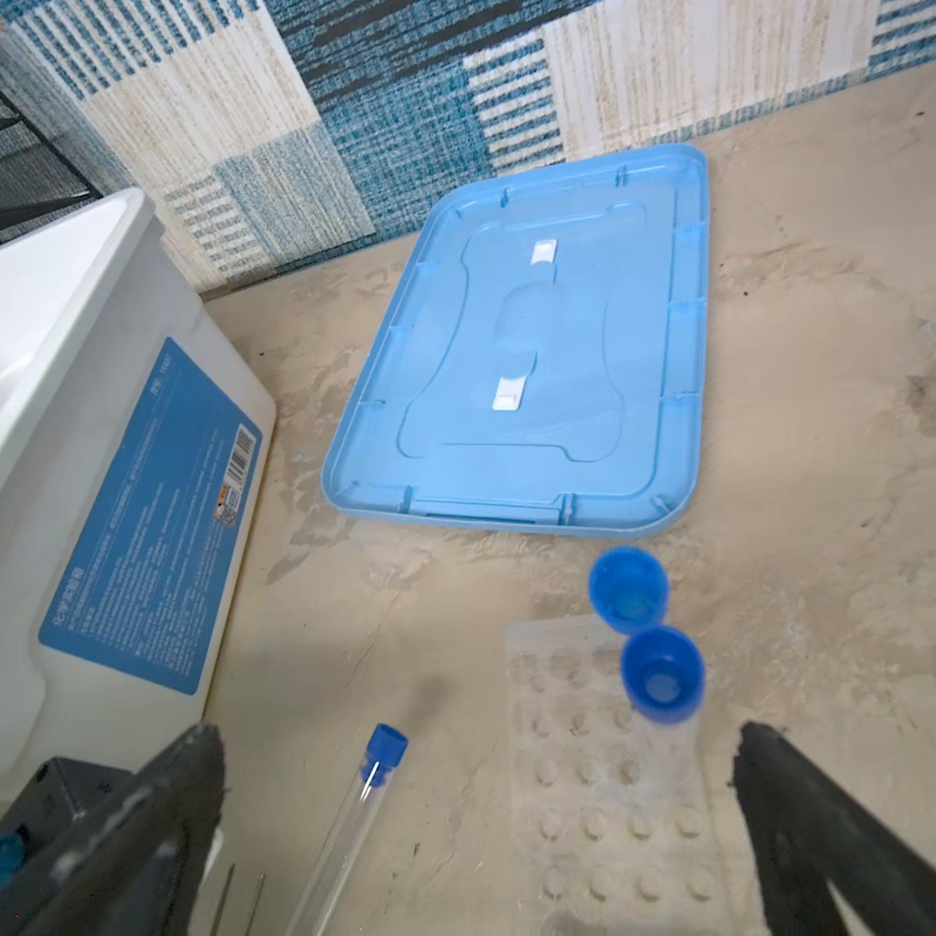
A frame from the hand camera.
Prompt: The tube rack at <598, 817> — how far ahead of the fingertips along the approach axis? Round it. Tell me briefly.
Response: Roughly 8 cm.

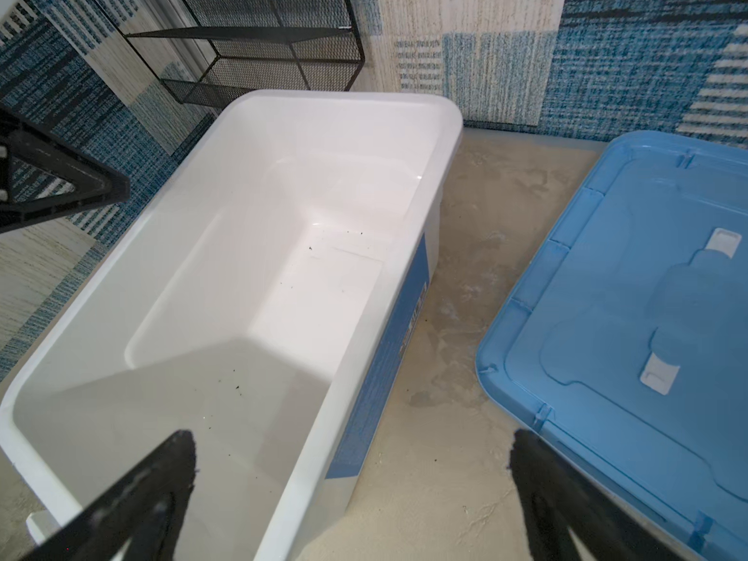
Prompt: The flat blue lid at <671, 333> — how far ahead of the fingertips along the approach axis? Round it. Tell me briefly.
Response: Roughly 16 cm.

